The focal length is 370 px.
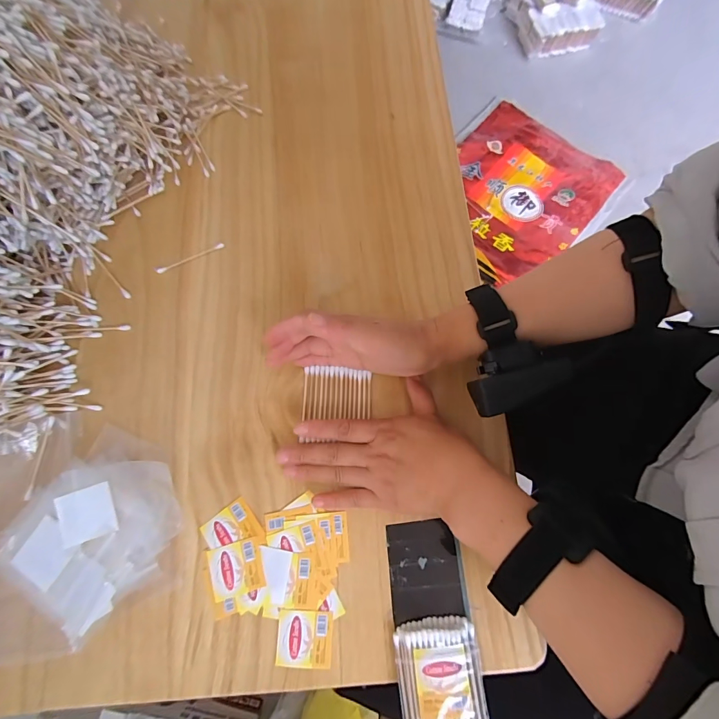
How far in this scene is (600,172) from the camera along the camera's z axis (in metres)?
1.04

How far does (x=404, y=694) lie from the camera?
278 millimetres

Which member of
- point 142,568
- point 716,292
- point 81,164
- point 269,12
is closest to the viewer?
point 716,292

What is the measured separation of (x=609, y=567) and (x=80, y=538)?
374 mm

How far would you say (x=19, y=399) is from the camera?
0.33 meters

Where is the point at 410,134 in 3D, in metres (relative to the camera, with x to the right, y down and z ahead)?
(0.059, -0.263, 0.433)

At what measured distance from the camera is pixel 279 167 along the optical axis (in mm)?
415

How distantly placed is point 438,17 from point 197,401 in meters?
1.44

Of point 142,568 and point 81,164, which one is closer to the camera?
point 142,568

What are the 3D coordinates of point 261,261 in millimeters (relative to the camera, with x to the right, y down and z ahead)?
(-101, -102, 384)

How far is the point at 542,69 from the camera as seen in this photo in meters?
1.17

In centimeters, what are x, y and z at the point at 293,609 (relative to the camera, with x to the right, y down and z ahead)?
(-5.3, 20.1, 29.9)

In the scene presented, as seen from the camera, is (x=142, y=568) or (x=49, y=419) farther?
(x=49, y=419)

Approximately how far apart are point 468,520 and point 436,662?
12.4cm

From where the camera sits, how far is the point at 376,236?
15.47 inches

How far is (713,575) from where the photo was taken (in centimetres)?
18.3

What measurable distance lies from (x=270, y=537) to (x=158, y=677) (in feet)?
0.42

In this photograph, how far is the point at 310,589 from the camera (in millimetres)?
302

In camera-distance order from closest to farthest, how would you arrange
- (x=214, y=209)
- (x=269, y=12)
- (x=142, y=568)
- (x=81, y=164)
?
1. (x=142, y=568)
2. (x=81, y=164)
3. (x=214, y=209)
4. (x=269, y=12)

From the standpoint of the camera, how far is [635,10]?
117.6 centimetres

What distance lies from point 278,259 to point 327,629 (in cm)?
33.6

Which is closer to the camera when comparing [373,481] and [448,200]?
[373,481]

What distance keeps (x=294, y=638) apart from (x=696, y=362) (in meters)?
0.41
